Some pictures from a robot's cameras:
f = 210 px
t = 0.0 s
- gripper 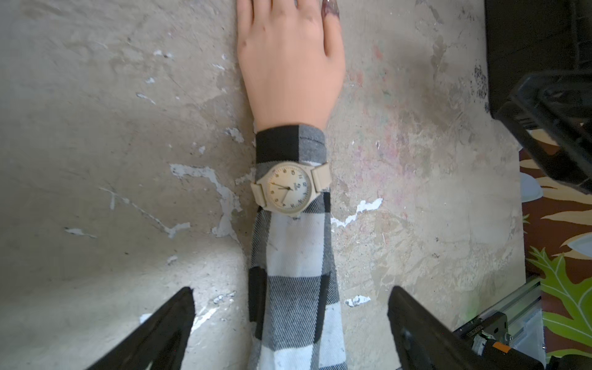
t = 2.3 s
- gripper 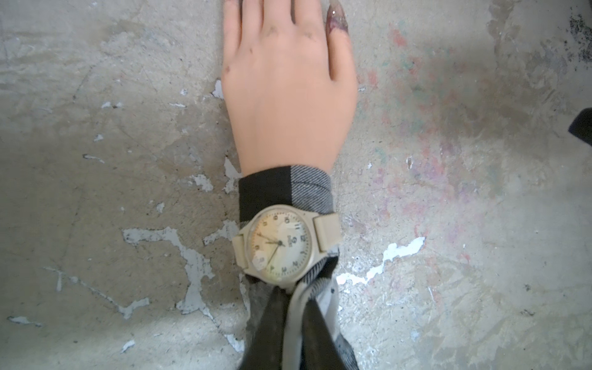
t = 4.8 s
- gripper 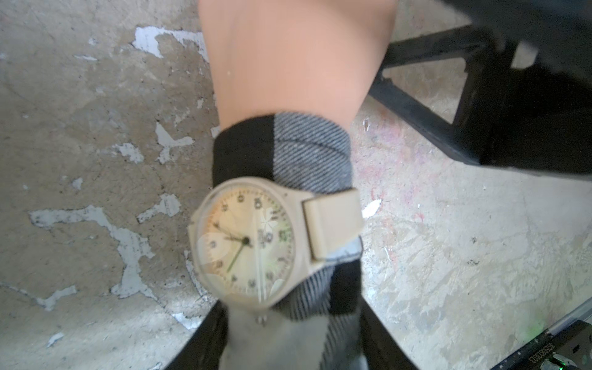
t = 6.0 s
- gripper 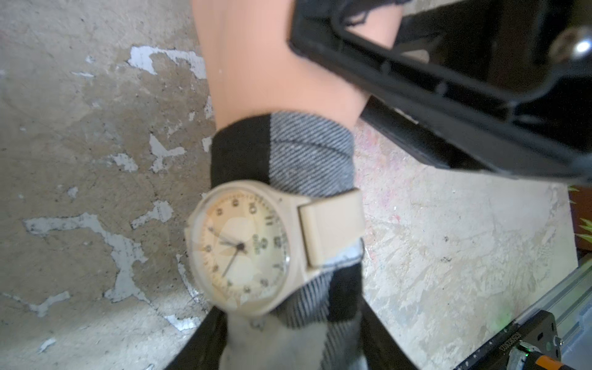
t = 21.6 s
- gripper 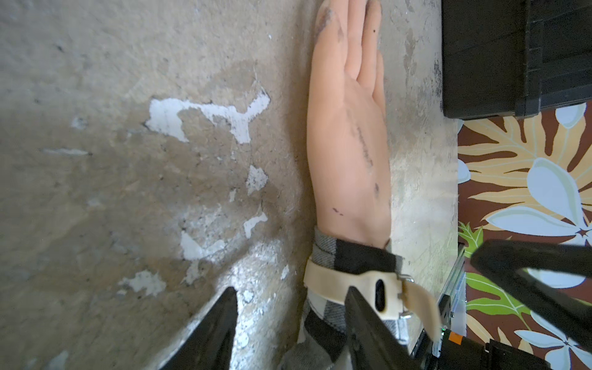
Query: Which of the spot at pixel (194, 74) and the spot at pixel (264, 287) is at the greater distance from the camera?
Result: spot at pixel (264, 287)
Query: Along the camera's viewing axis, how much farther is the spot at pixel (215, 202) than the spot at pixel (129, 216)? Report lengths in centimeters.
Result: 2.2
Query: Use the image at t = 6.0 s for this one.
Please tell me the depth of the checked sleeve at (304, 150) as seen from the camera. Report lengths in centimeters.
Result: 6.5
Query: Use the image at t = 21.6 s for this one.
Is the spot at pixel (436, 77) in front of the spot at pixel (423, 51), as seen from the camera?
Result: No.
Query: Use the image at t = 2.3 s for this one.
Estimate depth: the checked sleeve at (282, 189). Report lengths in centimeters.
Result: 10.1
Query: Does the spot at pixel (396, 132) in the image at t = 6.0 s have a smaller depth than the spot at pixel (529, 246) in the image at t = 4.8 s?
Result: Yes.
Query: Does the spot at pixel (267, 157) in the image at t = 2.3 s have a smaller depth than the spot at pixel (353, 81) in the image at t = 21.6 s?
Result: Yes.
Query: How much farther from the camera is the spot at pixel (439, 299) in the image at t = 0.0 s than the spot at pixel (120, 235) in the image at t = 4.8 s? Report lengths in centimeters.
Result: 17.5
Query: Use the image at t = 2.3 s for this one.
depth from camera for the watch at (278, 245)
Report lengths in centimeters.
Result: 9.1
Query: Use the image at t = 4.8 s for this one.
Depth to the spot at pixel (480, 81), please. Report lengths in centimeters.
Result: 10.4
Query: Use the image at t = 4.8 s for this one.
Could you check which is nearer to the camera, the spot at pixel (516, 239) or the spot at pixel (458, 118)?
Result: spot at pixel (458, 118)
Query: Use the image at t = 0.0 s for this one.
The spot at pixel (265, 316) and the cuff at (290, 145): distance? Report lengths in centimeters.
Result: 10.5
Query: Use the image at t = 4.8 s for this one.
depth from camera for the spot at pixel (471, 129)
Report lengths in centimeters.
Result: 10.7
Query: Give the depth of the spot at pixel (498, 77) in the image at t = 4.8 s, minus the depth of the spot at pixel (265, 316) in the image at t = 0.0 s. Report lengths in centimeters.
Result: -3.1
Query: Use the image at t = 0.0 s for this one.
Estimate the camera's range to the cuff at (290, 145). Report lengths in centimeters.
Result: 13.8
